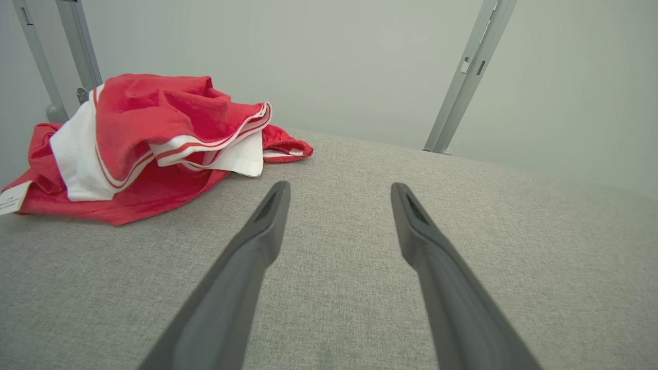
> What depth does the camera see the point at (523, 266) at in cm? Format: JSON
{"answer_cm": 24.8}
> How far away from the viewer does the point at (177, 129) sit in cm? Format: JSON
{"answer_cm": 17.8}
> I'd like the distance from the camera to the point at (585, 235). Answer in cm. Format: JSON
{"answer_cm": 31.0}
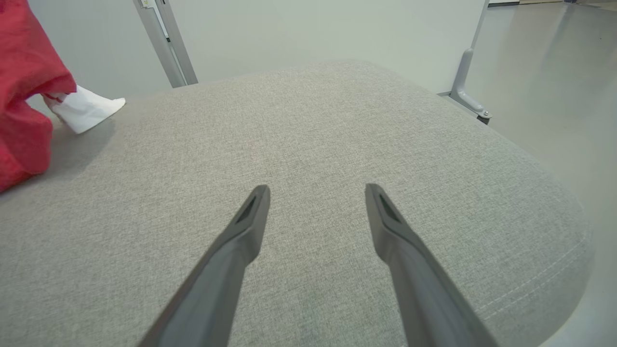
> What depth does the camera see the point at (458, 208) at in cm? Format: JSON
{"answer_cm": 19.8}
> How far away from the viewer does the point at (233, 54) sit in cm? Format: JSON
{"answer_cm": 69.2}
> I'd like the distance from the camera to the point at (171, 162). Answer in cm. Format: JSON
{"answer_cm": 24.2}
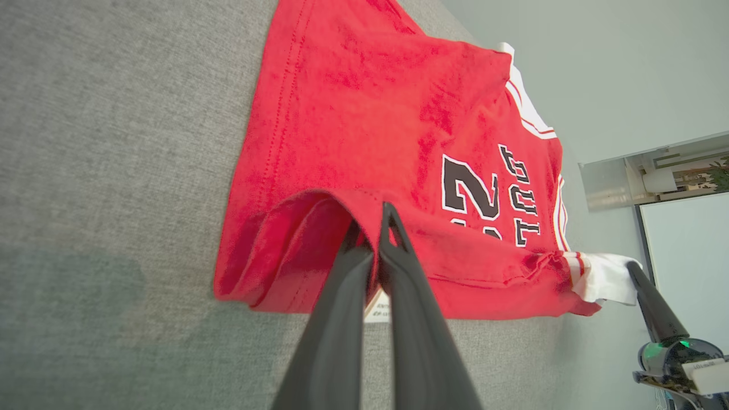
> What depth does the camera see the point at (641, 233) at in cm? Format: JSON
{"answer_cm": 287.8}
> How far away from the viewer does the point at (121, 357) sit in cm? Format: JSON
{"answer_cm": 9.3}
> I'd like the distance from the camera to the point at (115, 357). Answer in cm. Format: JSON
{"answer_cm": 9.2}
